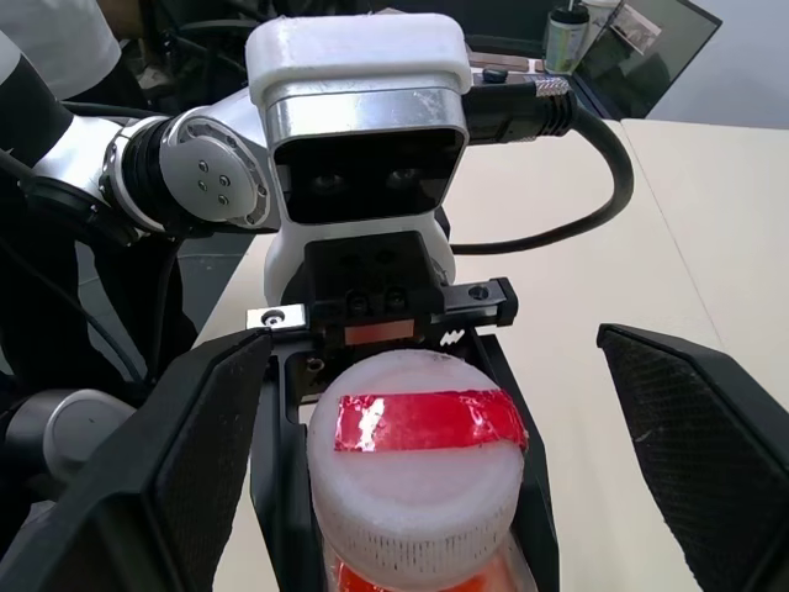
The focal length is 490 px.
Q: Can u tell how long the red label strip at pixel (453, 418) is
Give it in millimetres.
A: about 36 mm
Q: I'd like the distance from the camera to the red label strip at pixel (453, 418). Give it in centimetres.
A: about 9.1 cm
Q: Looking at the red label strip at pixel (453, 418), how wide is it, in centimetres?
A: about 1.0 cm
